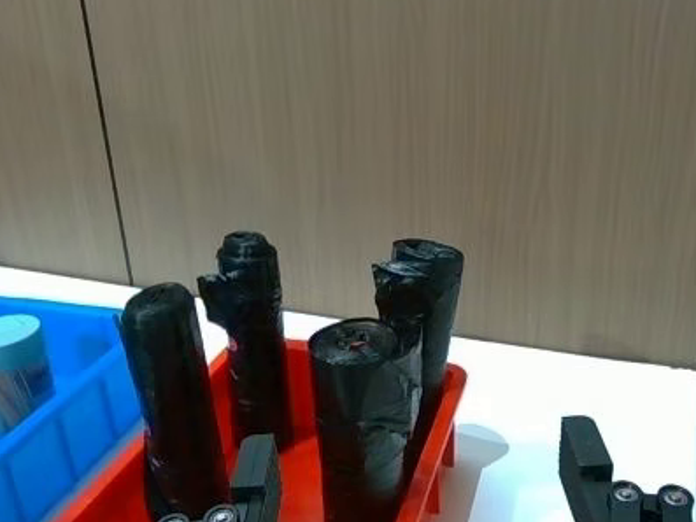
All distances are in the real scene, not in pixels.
Distance between pixel (x=99, y=344) and pixel (x=639, y=23) please
No need to be exact.
50 cm
How far from the camera would you say the blue box seen at (x=74, y=426) is? No need to be exact.
49 cm
How far does the camera sit from pixel (x=672, y=119)? No need to be exact.
51 cm
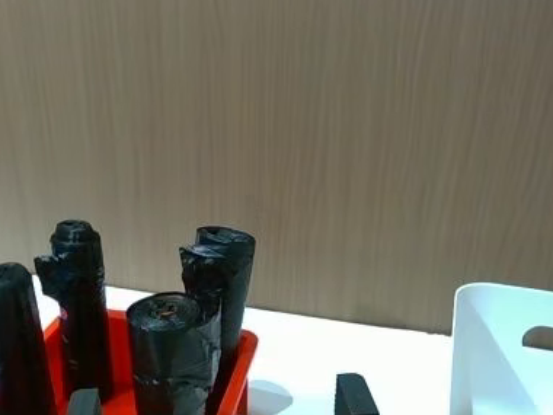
Distance between pixel (x=138, y=372) and pixel (x=149, y=107) please
No need to be exact.
35 cm
How far from the camera would you say pixel (x=156, y=179) is? No need to be exact.
63 cm
How far does the camera sit from pixel (x=96, y=77)? No need to be exact.
60 cm
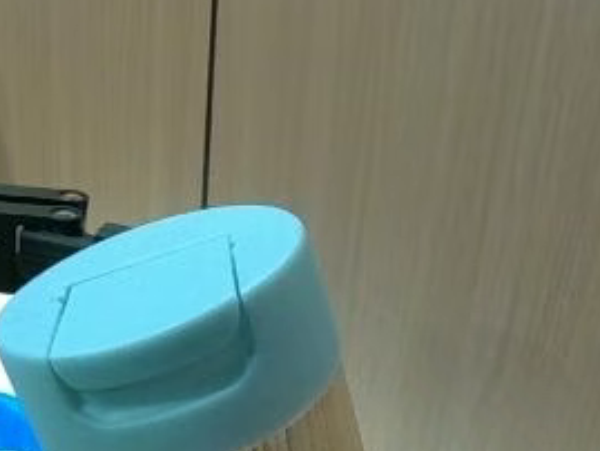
Distance between pixel (x=188, y=284) and pixel (x=413, y=277) please
No need to be exact.
43 cm
How far from the camera would you say pixel (x=228, y=423) is? No need to be exact.
11 cm
How far does the camera sit from pixel (x=188, y=284)? No need to be exact.
11 cm
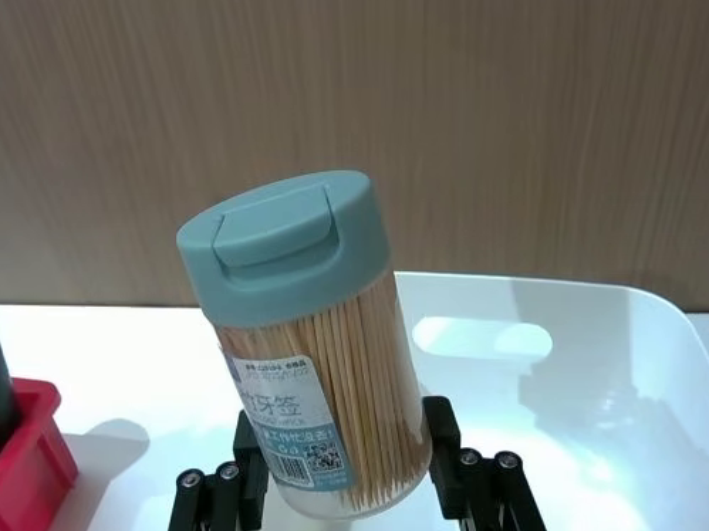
Distance between pixel (x=16, y=239) and the paper label seen at (x=296, y=430) please
No need to be exact.
46 cm
How far from the camera would you say pixel (x=343, y=22) is? No need to be exact.
35 cm
How far does the camera sit from the paper label seen at (x=296, y=430)? No need to be exact.
12 cm
